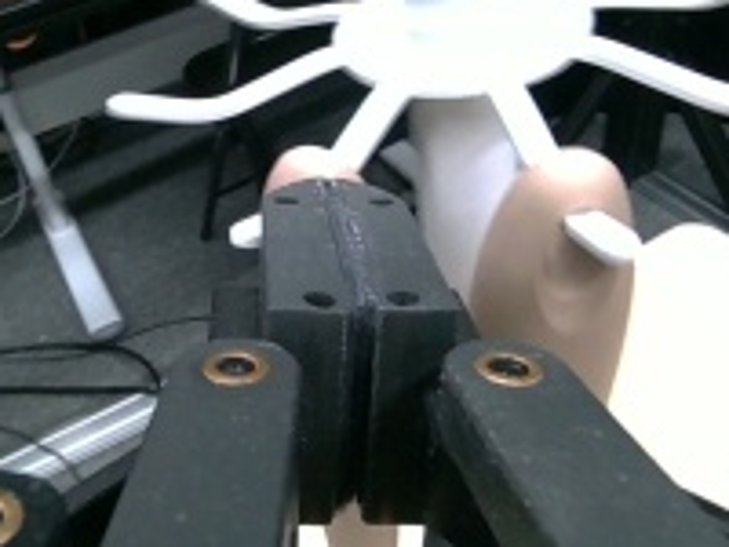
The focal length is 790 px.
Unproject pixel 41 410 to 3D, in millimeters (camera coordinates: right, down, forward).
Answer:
(-598, 254, 1413)

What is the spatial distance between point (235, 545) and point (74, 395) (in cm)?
148.9

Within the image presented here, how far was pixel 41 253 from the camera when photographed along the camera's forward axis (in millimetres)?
1729

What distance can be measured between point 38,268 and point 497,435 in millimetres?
1781

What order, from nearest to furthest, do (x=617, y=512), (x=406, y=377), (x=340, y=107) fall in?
(x=617, y=512) → (x=406, y=377) → (x=340, y=107)

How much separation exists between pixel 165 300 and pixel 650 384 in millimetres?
1177

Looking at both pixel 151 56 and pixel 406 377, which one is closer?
pixel 406 377

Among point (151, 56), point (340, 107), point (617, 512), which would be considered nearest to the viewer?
point (617, 512)

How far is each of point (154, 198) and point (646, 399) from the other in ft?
4.793

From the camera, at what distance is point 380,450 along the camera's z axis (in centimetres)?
9.1

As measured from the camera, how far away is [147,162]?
1.952 m

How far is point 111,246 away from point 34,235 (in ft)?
0.687

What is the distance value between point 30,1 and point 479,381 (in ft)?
3.160

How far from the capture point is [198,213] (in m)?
1.785

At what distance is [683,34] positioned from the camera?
5.099 feet

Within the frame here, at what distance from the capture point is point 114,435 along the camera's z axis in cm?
136.3

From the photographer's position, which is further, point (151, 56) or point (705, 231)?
point (151, 56)

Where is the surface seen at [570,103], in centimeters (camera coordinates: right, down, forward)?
(41.4, -34.7, 166.5)

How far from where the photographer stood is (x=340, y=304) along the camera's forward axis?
3.50 inches

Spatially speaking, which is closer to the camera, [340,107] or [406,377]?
[406,377]

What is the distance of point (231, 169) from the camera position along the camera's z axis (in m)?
1.748

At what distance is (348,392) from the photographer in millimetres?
91

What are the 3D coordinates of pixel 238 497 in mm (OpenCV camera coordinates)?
(-10, 17, 61)
